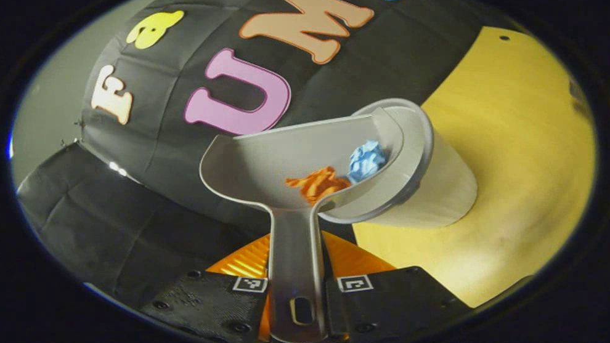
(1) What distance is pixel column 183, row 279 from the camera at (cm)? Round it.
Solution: 6 cm
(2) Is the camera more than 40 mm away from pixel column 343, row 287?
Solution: yes
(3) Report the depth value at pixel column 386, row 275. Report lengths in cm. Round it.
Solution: 7 cm
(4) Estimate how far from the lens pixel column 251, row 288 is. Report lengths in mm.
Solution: 66 mm
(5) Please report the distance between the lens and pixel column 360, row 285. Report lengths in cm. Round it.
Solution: 7 cm
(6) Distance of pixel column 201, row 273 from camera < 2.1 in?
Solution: no
